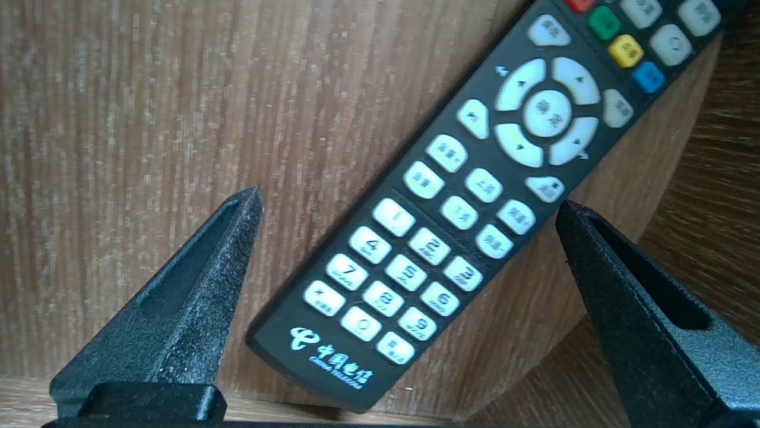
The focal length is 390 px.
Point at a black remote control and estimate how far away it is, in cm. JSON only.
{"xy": [589, 57], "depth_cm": 10.9}
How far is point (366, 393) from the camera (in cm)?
13.2
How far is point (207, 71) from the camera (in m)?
0.112
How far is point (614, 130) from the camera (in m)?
0.115
